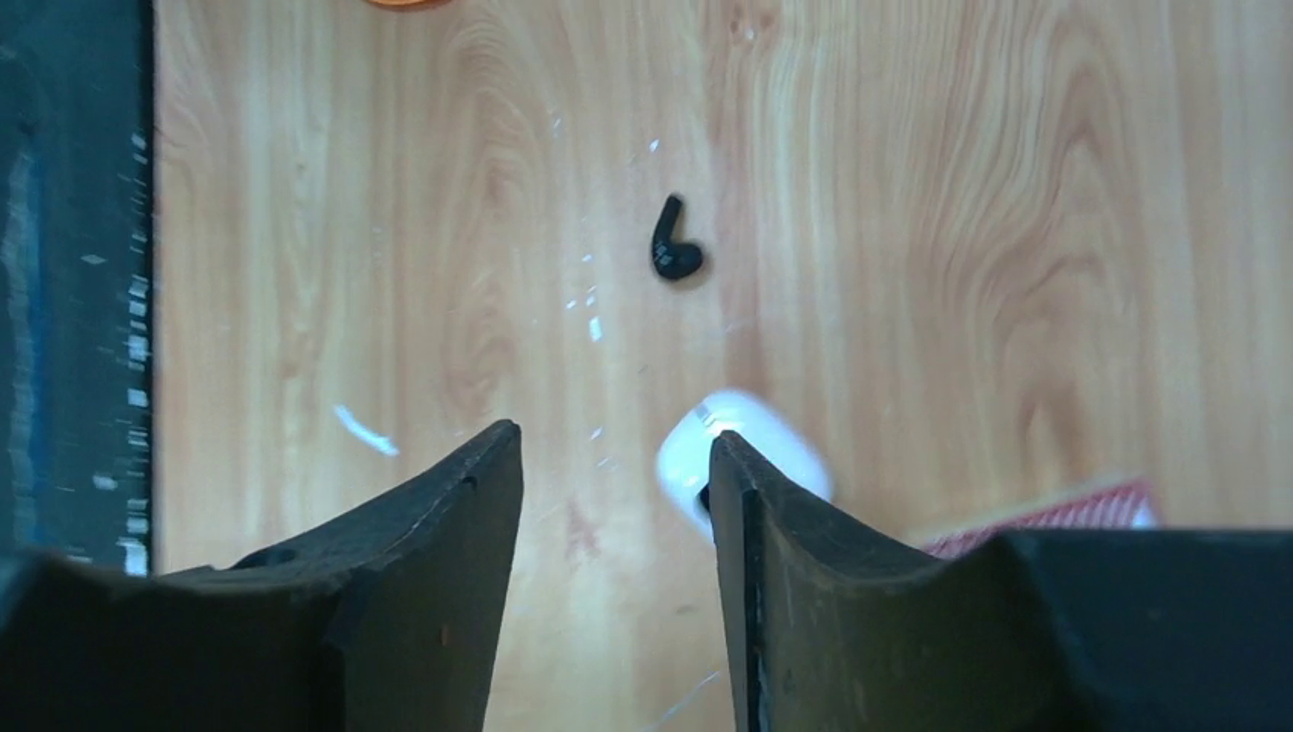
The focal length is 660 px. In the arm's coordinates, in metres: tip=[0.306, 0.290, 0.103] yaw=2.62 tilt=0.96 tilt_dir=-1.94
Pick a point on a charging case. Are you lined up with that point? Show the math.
Charging case: at (729, 410)
Going straight down, the gripper lands at: (669, 430)
Gap right in the picture ≈ 0.020 m
Gap up in the picture ≈ 0.007 m
Picture right, in the arm's axes = (cos(yaw), sin(yaw)) = (cos(2.62), sin(2.62)) = (-0.867, 0.498)
Picture up, in the arm's axes = (-sin(yaw), cos(yaw)) = (-0.498, -0.867)
Move = gap right × picture right + gap up × picture up = 0.020 × (-0.867, 0.498) + 0.007 × (-0.498, -0.867) = (-0.021, 0.004) m
Goal = tip + move = (0.306, 0.290) + (-0.021, 0.004) = (0.285, 0.294) m
Distance to move = √((-0.021)² + 0.004²) = 0.021 m
Lined up (within 0.02 m)? 0.021 ≥ 0.02, so no
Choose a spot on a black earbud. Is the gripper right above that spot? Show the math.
Black earbud: at (676, 255)
Going straight down, the gripper lands at: (669, 430)
Gap right in the picture ≈ 0.003 m
Gap up in the picture ≈ 0.059 m
Picture right, in the arm's axes = (cos(yaw), sin(yaw)) = (cos(2.62), sin(2.62)) = (-0.867, 0.498)
Picture up, in the arm's axes = (-sin(yaw), cos(yaw)) = (-0.498, -0.867)
Move = gap right × picture right + gap up × picture up = 0.003 × (-0.867, 0.498) + 0.059 × (-0.498, -0.867) = (-0.032, -0.050) m
Goal = tip + move = (0.306, 0.290) + (-0.032, -0.050) = (0.274, 0.240) m
Distance to move = √((-0.032)² + (-0.050)²) = 0.059 m
Lined up (within 0.02 m)? 0.059 ≥ 0.02, so no
